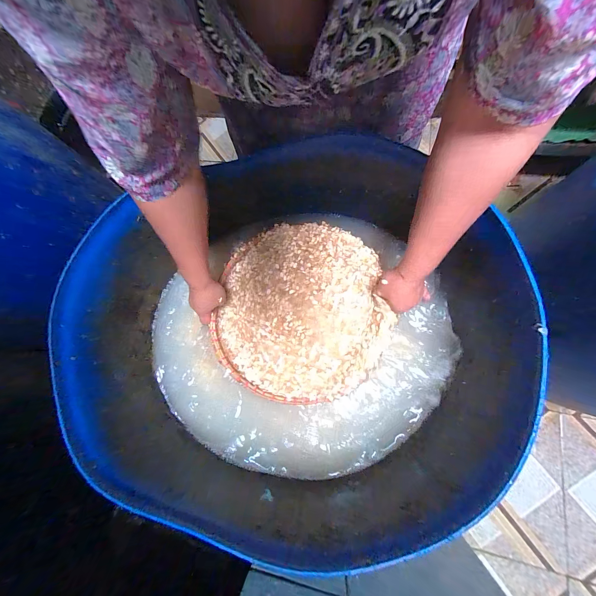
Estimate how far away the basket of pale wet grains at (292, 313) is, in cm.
49.7
